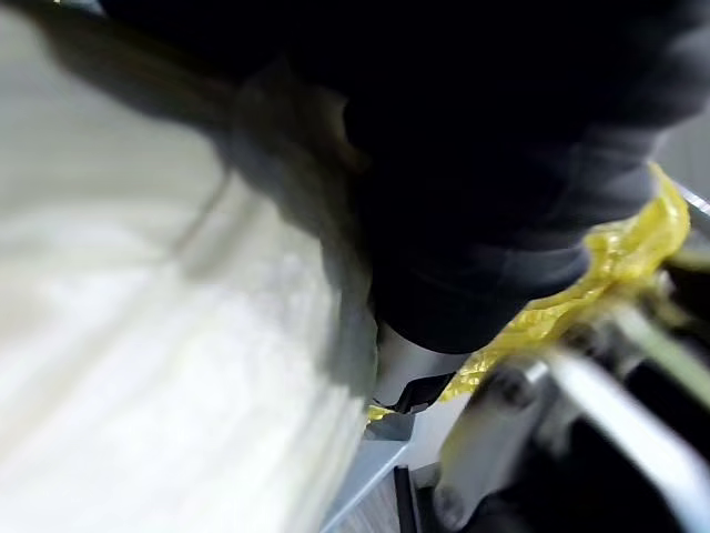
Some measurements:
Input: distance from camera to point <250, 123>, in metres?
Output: 0.077 m
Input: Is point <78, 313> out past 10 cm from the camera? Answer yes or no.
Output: no
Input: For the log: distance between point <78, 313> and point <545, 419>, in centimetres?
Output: 9.9 cm
